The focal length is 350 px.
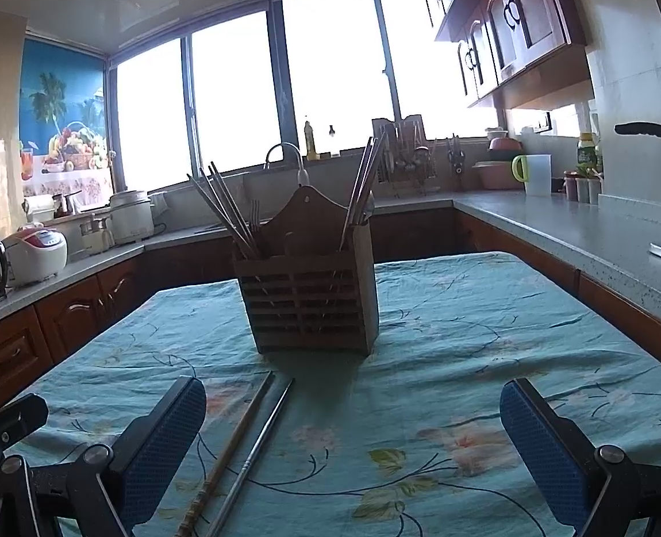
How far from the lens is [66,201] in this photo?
158.3 centimetres

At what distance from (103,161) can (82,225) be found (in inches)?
28.38

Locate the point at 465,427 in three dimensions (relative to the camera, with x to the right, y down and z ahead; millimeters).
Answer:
(99, 118, 230)

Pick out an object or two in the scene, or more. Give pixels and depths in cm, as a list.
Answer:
- wooden slatted utensil holder [312,293]: 37.3 cm
- teal floral cloth [458,342]: 35.6 cm
- wooden chopstick [220,468]: 22.4 cm

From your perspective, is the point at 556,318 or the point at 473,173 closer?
the point at 556,318

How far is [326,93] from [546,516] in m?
2.185

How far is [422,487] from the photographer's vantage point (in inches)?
7.29

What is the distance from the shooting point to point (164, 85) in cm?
204.4

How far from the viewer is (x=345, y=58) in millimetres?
1894

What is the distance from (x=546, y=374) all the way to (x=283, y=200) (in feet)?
5.866

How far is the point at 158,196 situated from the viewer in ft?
6.576

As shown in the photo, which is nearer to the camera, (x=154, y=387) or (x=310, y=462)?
(x=310, y=462)

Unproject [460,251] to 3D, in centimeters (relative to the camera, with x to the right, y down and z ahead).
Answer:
(48.4, -6.5, 126.6)

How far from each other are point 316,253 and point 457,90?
1899 millimetres

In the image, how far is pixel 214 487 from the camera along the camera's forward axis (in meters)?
0.205

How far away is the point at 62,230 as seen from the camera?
1.515 m

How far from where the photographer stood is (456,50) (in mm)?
1640

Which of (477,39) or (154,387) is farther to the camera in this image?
(477,39)
